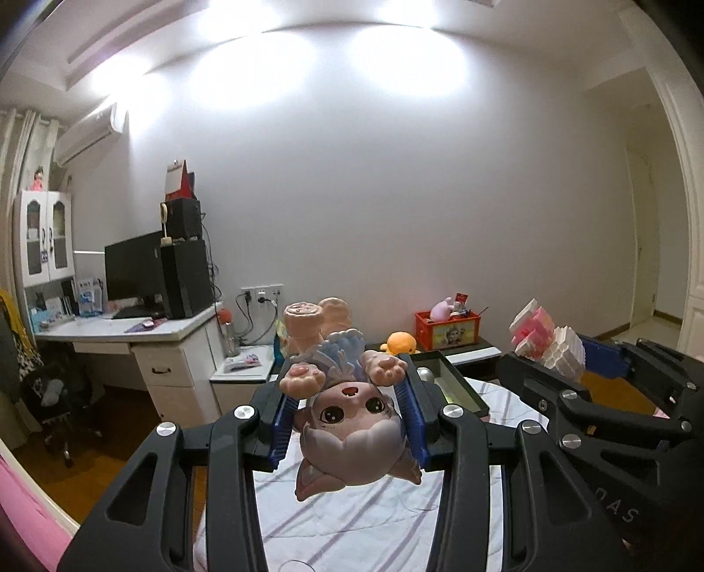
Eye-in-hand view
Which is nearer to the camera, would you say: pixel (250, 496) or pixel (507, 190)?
pixel (250, 496)
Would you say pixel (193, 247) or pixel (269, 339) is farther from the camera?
pixel (269, 339)
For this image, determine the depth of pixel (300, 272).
approx. 1.4 metres
